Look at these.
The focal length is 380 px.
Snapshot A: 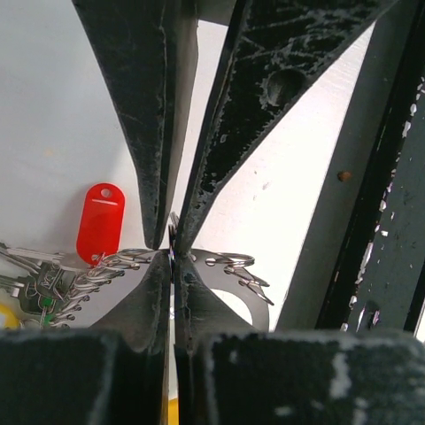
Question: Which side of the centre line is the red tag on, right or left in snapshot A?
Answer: Left

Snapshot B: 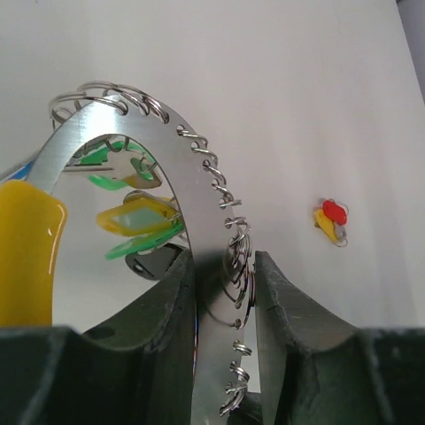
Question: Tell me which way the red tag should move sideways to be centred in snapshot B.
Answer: Left

